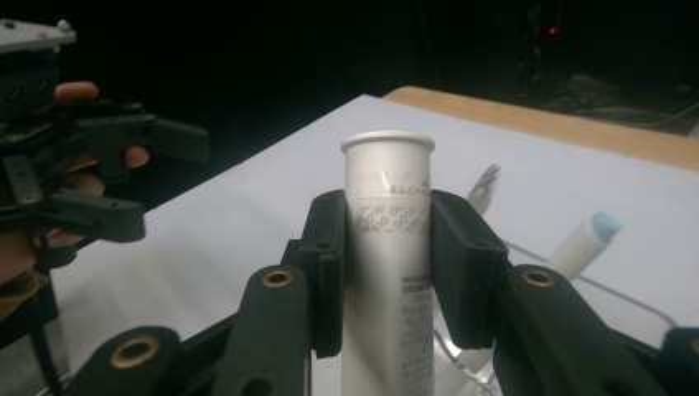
**Question:** How far is pixel [319, 188] away from the tube @ [391, 273] (centimetres)? Tell me briefly.
**Answer:** Around 34.4 cm.

**Question:** Give the depth of the tube @ [391, 273] relative to the camera. (Unit: centimetres) Answer in a sentence.
**Answer:** Its depth is about 8.8 cm.

**Question:** Distance of pixel [452, 109] from the lens (centimetres)? Tell me briefly.
**Answer:** Looks like 56.8 cm.

**Question:** Could you estimate how far pixel [96, 203] is from the camera (centimetres)? Answer in a sentence.
**Answer:** I'd estimate 17.5 cm.

**Question:** Depth reading at pixel [572, 274] (centimetres)? Answer in a sentence.
**Answer:** The camera is 14.5 cm from pixel [572, 274].

**Question:** closer one? pixel [79, 63] / pixel [319, 188]
Tell me briefly.
**Answer:** Should be pixel [319, 188].

**Question:** How far does the camera sit from pixel [315, 223] (centimetres)? Tell me briefly.
**Answer:** Looks like 8.3 cm.

**Question:** Check whether the distance from the camera to pixel [319, 271] exceeds 5 cm.
**Answer:** yep

